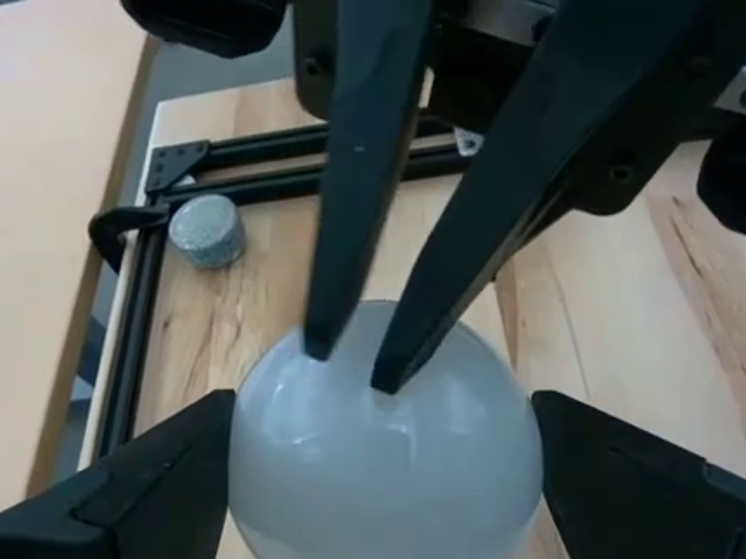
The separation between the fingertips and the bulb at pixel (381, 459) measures 1.9 centimetres.
